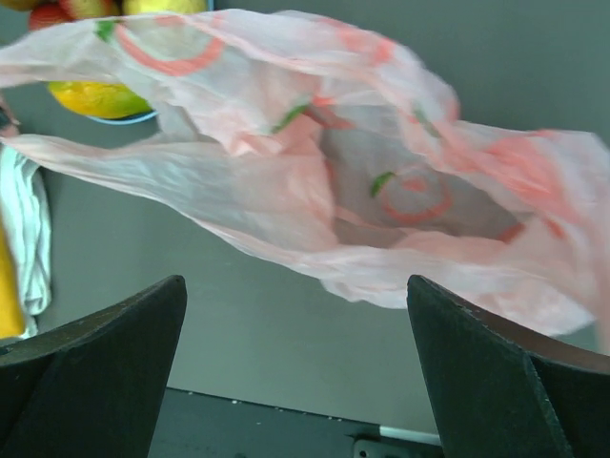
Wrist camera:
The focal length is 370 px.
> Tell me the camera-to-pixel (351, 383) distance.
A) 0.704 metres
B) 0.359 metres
B) 0.359 metres
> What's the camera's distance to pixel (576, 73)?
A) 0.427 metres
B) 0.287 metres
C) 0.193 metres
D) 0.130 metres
B) 0.287 metres
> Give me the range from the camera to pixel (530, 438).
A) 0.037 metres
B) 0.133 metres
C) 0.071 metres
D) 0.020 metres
C) 0.071 metres
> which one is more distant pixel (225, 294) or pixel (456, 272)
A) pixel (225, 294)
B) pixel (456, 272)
A) pixel (225, 294)
